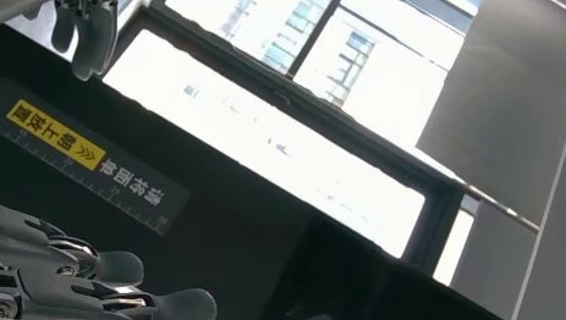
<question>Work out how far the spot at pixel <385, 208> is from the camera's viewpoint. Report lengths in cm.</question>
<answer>Approx. 273.1 cm</answer>
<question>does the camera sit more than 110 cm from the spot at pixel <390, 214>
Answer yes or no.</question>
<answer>Yes</answer>
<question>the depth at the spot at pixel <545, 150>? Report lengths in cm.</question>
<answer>Approx. 280.0 cm</answer>
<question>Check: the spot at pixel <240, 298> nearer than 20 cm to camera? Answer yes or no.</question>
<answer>No</answer>
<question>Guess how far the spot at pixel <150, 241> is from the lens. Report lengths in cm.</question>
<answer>Approx. 41.5 cm</answer>
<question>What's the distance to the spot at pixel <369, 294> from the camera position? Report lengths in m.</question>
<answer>Approx. 0.444 m</answer>
